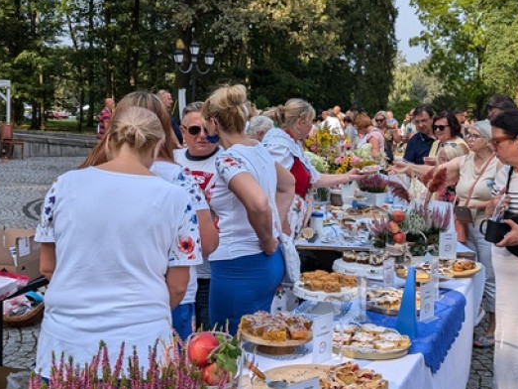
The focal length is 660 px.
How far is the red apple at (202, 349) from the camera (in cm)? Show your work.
Endpoints: (210, 332), (192, 363)
Actual size ≈ 10.6 cm
Apparent size = √((210 − 192)² + (363 − 332)²) = 36 px
Distance = focal length × actual size ÷ apparent size = 660 × 10.6 ÷ 36 = 194.3 cm
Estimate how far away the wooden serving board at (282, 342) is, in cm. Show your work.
Endpoints: (238, 333), (312, 340)
Actual size ≈ 29.7 cm
Apparent size = √((312 − 238)² + (340 − 333)²) = 74 px
Distance = focal length × actual size ÷ apparent size = 660 × 29.7 ÷ 74 = 264.9 cm
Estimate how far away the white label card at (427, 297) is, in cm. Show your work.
Endpoints: (429, 278), (428, 320)
Actual size ≈ 20.8 cm
Apparent size = √((429 − 428)² + (320 − 278)²) = 42 px
Distance = focal length × actual size ÷ apparent size = 660 × 20.8 ÷ 42 = 326.9 cm
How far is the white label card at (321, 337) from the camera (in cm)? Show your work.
Endpoints: (323, 313), (323, 363)
Actual size ≈ 20.1 cm
Apparent size = 363 − 313 = 50 px
Distance = focal length × actual size ÷ apparent size = 660 × 20.1 ÷ 50 = 265.3 cm
